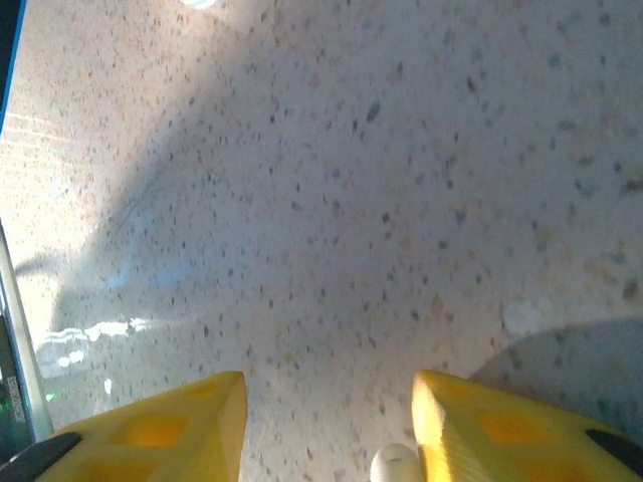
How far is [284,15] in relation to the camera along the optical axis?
13.1cm

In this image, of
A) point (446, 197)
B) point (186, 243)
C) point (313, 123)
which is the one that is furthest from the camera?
point (186, 243)

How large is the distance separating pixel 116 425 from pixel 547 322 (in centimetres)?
8.3

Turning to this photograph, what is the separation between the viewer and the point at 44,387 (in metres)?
0.290

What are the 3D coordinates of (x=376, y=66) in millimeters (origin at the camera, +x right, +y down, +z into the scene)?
(15, -49, 108)

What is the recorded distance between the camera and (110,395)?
0.706ft

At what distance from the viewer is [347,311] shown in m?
0.112

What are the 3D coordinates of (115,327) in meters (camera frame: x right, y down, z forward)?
(-0.113, 0.045, 0.212)

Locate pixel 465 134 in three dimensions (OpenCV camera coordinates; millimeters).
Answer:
(33, -26, 91)

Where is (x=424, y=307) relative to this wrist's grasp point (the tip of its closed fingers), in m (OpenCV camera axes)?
(0.024, -0.019, 0.004)

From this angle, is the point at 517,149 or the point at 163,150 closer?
the point at 517,149

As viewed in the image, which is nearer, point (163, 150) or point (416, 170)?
point (416, 170)

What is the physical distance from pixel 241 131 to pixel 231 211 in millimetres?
30

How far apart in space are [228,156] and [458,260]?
97 millimetres

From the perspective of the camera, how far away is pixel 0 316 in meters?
0.371

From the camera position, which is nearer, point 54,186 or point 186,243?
point 186,243

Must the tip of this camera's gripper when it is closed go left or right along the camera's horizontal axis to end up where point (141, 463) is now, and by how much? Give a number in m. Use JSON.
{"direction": "left", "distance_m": 0.028}

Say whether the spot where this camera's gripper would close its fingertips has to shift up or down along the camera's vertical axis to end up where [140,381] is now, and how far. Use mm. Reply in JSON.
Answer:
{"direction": "down", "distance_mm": 33}

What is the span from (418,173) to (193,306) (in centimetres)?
11.0

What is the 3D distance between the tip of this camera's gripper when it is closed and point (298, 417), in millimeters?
37

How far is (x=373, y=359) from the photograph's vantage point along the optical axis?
106 mm

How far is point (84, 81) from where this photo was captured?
25.1 cm

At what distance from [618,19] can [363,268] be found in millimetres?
75

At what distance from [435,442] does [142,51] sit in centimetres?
21.7

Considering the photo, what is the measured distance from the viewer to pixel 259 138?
0.454ft

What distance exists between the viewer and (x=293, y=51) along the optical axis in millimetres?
129

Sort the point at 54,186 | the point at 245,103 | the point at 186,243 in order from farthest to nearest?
the point at 54,186 → the point at 186,243 → the point at 245,103
